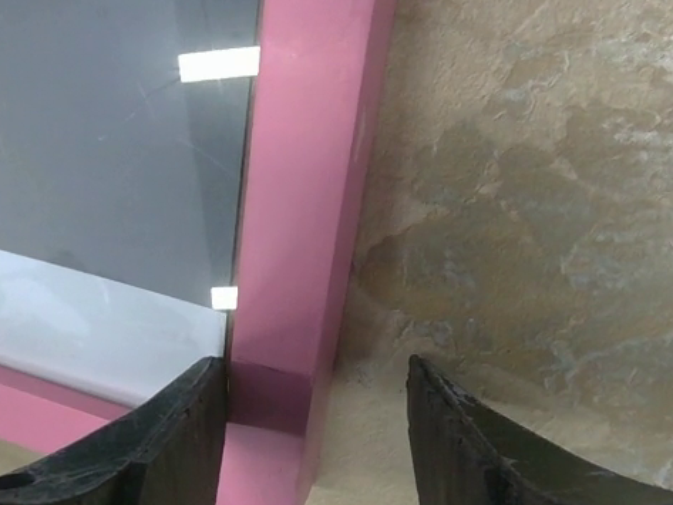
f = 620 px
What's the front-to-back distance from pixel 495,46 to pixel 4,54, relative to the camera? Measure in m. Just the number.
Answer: 0.026
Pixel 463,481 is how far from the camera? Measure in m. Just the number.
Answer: 0.088
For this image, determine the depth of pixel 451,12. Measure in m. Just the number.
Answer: 0.121
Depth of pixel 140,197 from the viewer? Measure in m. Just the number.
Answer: 0.151
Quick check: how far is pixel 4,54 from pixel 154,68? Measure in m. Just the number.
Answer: 0.040
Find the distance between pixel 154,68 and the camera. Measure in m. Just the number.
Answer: 0.139
